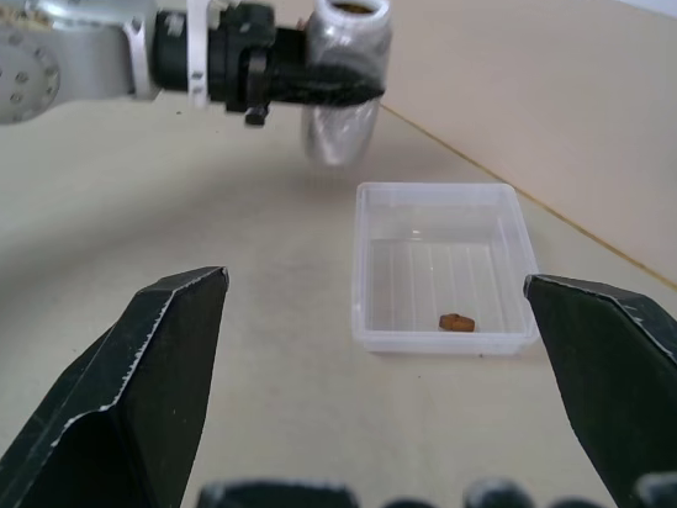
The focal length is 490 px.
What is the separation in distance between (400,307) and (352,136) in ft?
0.385

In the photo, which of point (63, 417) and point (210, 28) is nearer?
point (63, 417)

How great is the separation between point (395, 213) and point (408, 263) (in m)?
0.040

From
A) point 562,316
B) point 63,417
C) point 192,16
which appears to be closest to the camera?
point 63,417

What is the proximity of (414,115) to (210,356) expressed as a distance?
14.73 inches

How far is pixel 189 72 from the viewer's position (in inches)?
10.83

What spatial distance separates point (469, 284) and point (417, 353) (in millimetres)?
60

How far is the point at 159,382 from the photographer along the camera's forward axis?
0.224 ft

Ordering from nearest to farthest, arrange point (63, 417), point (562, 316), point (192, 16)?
point (63, 417), point (562, 316), point (192, 16)

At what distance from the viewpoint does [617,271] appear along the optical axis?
12.12 inches

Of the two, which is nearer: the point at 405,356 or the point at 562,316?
the point at 562,316

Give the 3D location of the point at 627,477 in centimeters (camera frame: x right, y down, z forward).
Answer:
(4.3, 3.3, 7.3)

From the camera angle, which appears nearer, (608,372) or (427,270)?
(608,372)

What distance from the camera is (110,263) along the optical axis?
1.080 feet

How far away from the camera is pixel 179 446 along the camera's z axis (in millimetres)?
75

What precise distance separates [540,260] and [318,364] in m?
0.156

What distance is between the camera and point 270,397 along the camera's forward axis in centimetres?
26.4

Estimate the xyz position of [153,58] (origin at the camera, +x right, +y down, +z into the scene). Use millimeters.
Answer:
(-107, -113, 277)

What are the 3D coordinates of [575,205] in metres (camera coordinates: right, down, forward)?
(0.170, -0.035, 0.348)

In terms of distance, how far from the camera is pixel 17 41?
23.9 cm

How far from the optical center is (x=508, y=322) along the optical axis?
28.5 cm

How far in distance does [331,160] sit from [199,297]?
263 millimetres

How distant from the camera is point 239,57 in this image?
0.900ft
